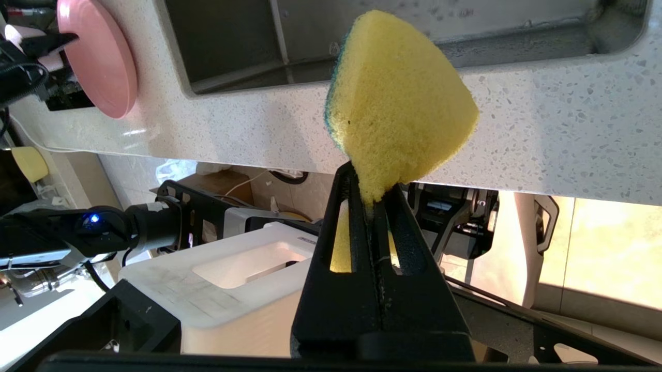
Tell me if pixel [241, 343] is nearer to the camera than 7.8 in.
no
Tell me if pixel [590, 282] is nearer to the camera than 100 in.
yes
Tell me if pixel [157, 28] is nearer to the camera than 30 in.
yes
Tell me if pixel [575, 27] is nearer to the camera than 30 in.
yes
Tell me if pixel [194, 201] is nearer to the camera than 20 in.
no
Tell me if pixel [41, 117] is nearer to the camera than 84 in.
yes
